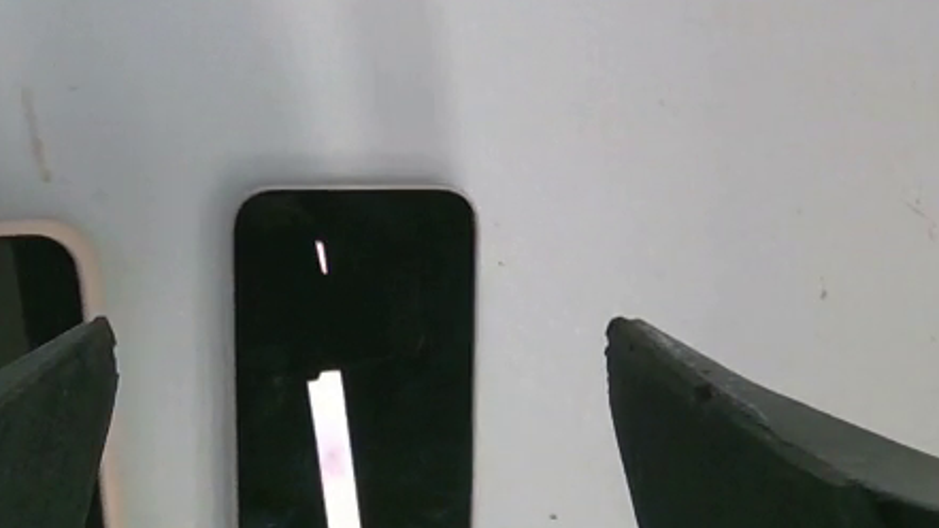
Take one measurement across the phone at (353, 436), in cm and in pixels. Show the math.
True size ≈ 6.7 cm
Edge pixels: (237, 436), (471, 436)
Size in pixels = 471 - 237 = 234 px
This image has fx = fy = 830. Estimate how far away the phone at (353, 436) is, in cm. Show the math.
Distance = focal length · true size / size in pixels = 830 · 6.7 / 234 = 23.8 cm
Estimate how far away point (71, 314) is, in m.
0.217
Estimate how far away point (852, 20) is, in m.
0.247
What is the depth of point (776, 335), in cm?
25.7
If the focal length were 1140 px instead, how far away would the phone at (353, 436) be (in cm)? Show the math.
Distance = focal length · true size / size in pixels = 1140 · 6.7 / 234 = 32.6 cm
